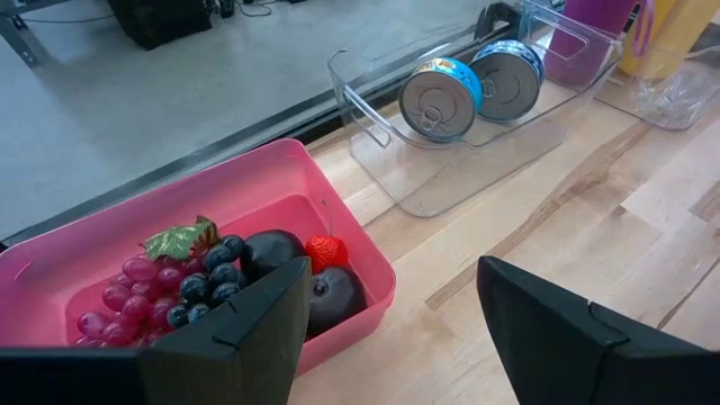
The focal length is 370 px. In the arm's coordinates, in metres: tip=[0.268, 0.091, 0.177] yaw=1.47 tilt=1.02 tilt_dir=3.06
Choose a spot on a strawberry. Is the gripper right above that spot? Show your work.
Strawberry: at (326, 250)
Where the gripper would land: (387, 400)
Error right in the picture ~ -0.045 m
Error up in the picture ~ 0.100 m
Picture right, in the arm's axes = (cos(yaw), sin(yaw)) = (cos(1.47), sin(1.47)) = (0.101, 0.995)
Picture up, in the arm's axes = (-sin(yaw), cos(yaw)) = (-0.995, 0.101)
Move = error right * picture right + error up * picture up = -0.045 * (0.101, 0.995) + 0.100 * (-0.995, 0.101) = (-0.104, -0.035) m
New position = tip + move = (0.268, 0.091) + (-0.104, -0.035) = (0.164, 0.056) m
Distance to move = sqrt((-0.104)**2 + (-0.035)**2) = 0.110 m
Lined up (within 0.02 m)? 0.110 >= 0.02, so no
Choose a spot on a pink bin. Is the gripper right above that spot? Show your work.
Pink bin: at (371, 270)
Where the gripper would land: (387, 400)
Error right in the picture ~ -0.009 m
Error up in the picture ~ 0.082 m
Picture right, in the arm's axes = (cos(yaw), sin(yaw)) = (cos(1.47), sin(1.47)) = (0.101, 0.995)
Picture up, in the arm's axes = (-sin(yaw), cos(yaw)) = (-0.995, 0.101)
Move = error right * picture right + error up * picture up = -0.009 * (0.101, 0.995) + 0.082 * (-0.995, 0.101) = (-0.082, -0.001) m
New position = tip + move = (0.268, 0.091) + (-0.082, -0.001) = (0.186, 0.090) m
Distance to move = sqrt((-0.082)**2 + (-0.001)**2) = 0.082 m
Lined up (within 0.02 m)? 0.082 >= 0.02, so no
